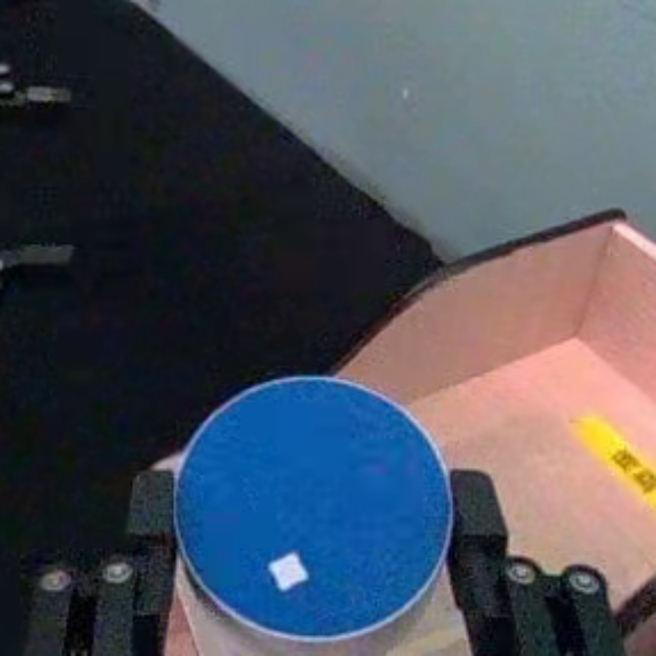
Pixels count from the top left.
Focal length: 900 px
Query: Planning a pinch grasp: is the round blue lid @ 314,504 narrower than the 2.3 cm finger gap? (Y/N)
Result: N.
